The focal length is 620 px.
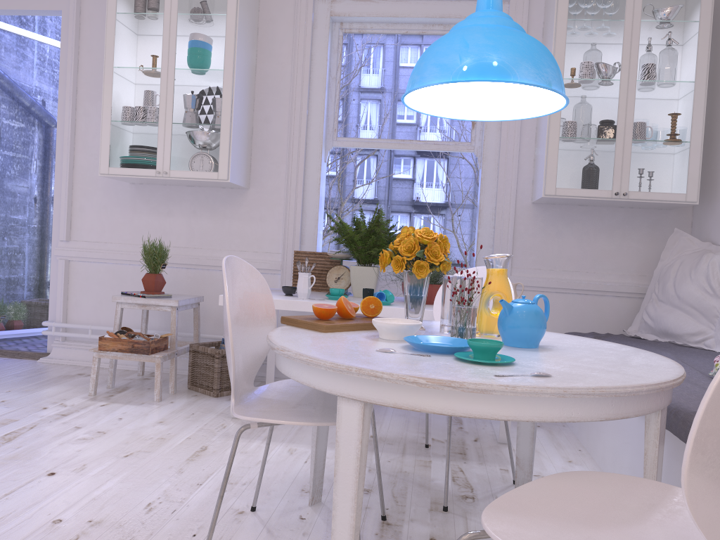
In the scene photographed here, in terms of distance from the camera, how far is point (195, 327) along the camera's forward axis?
389cm

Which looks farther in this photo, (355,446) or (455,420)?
(455,420)

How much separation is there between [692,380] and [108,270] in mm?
3505

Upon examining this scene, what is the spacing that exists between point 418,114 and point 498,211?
0.83 metres

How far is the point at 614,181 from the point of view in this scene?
11.2 ft

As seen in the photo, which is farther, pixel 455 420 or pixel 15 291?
pixel 15 291

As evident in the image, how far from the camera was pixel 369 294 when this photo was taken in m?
2.99

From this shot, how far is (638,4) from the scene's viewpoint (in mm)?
3367

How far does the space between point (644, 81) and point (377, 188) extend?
4.15 m

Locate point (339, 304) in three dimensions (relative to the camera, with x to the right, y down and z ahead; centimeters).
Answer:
(-7, 11, 201)

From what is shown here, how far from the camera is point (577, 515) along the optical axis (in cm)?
111

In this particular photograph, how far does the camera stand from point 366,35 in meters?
4.09

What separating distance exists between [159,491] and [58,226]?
107 inches

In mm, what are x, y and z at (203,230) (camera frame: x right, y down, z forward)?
(-1030, -262, 4107)

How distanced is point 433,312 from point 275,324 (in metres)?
0.97

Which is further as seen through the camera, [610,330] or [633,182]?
[610,330]

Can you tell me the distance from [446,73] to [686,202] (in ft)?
6.84

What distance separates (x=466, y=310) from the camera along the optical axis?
1.79 m

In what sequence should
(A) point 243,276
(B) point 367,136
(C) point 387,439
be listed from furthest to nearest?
(B) point 367,136
(C) point 387,439
(A) point 243,276

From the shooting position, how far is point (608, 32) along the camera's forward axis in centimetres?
339

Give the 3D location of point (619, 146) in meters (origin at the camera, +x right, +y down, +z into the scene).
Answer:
(1.41, -0.67, 3.40)

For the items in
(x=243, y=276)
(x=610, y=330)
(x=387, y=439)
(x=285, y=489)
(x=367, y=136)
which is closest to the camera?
(x=243, y=276)

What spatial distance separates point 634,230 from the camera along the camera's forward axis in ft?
12.4
